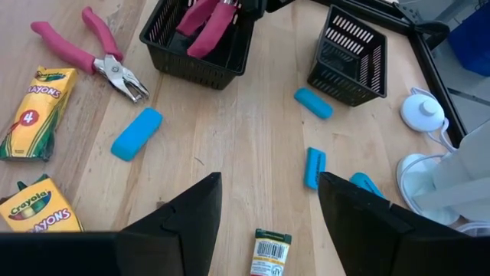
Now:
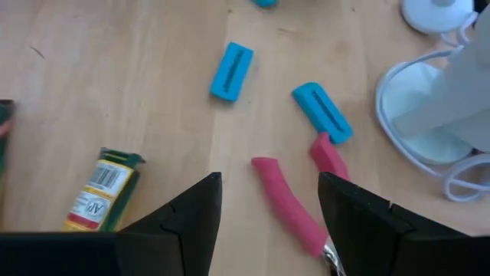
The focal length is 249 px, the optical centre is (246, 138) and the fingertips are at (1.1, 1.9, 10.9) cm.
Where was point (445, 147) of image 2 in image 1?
[446, 217]
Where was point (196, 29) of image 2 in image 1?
[286, 137]
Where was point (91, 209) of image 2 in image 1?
[275, 273]
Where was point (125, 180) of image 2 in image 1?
[287, 252]
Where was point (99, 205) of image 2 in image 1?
[279, 270]
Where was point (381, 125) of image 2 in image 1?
[405, 200]
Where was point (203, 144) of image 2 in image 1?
[306, 220]
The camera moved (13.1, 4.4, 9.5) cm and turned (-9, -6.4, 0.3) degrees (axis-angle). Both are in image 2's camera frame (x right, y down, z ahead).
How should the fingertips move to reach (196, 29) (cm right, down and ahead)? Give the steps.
Same point in image 1: (286, 137)
Lens distortion: small
With the camera's turn undone = (286, 137) rotated by (9, 6.4, -0.3) degrees = (316, 97)
Disparity in x = 316 - 196 = 120 px
Pixels from centre = 316 - 246 = 70 px
Depth = (focal length · move right - pixels from centre · move ahead) / disparity = (249 · 13.1 - 70 · 9.5) / 120 = (3261.9 - 665) / 120 = 2596.9 / 120 = 21.6 cm
Right of the camera = (x - centre x) · depth / focal length = (196 - 246) · 21.6 / 249 = -4.3 cm
Down from the camera = (y - centre y) · depth / focal length = (29 - 138) · 21.6 / 249 = -9.5 cm
From the fingertips = (right, down, depth) - fingertips = (-4.3, -9.5, 21.6) - (1.1, 1.9, 10.9) = (-5.4, -11.4, 10.7) cm
Between the fingers? no
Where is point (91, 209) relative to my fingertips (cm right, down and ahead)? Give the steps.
Same point in image 1: (275, 273)
Lens distortion: small
With the camera's turn undone = (275, 273) rotated by (9, 6.4, -0.3) degrees = (301, 228)
Disparity in x = 301 - 91 = 210 px
Pixels from centre = 301 - 246 = 55 px
Depth = (focal length · move right - pixels from centre · move ahead) / disparity = (249 · 13.1 - 55 · 9.5) / 210 = (3261.9 - 522.5) / 210 = 2739.4 / 210 = 13.0 cm
Right of the camera = (x - centre x) · depth / focal length = (91 - 246) · 13.0 / 249 = -8.1 cm
Down from the camera = (y - centre y) · depth / focal length = (209 - 138) · 13.0 / 249 = 3.7 cm
From the fingertips = (right, down, depth) - fingertips = (-8.1, 3.7, 13.0) - (1.1, 1.9, 10.9) = (-9.2, 1.8, 2.1) cm
Between the fingers? no
